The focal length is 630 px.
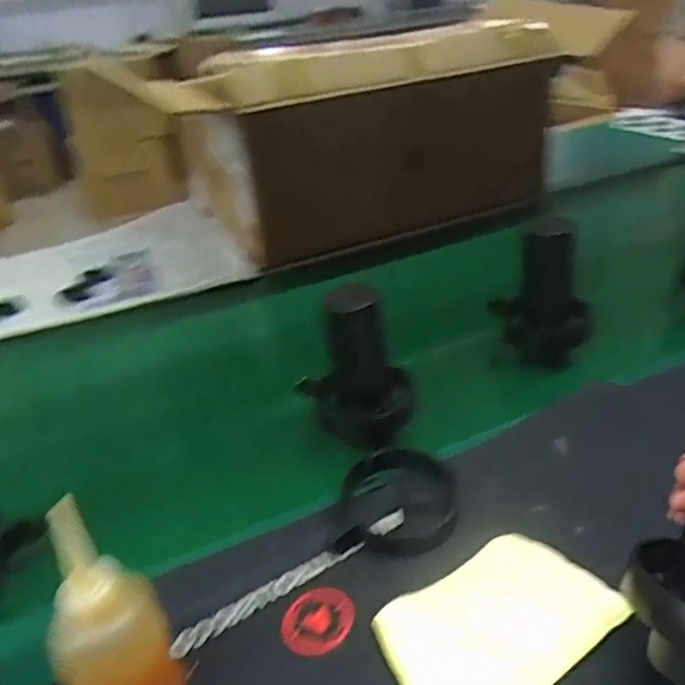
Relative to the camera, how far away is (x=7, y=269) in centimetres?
110.9

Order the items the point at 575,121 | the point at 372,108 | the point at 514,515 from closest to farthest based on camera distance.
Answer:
the point at 514,515, the point at 372,108, the point at 575,121

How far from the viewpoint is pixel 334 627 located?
0.45 metres

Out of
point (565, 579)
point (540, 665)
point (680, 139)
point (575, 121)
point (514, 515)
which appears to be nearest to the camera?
point (540, 665)

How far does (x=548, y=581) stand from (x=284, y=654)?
0.20m

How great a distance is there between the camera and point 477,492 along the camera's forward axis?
53.9 cm

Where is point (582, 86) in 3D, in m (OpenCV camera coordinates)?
(0.830, -0.884, 2.170)

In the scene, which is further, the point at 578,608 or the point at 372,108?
the point at 372,108

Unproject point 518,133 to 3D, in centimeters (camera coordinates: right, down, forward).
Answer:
(25.0, -29.8, 89.4)

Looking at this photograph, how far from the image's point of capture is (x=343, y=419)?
0.60 meters

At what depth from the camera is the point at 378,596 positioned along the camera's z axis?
471 millimetres

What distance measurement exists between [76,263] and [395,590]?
34.23 inches

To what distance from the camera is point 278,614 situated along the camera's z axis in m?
0.46

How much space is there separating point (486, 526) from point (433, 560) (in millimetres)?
55

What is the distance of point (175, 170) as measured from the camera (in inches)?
99.97

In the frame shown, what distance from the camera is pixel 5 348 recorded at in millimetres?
886

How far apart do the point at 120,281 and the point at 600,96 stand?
6.169 ft

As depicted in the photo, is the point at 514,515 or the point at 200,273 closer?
the point at 514,515

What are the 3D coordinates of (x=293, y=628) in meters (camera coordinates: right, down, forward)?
(-0.035, 0.205, 0.451)

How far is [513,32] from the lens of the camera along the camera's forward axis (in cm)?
92.2

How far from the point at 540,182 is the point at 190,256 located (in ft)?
2.08

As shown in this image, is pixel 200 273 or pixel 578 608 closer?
pixel 578 608

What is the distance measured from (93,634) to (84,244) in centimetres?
90.1
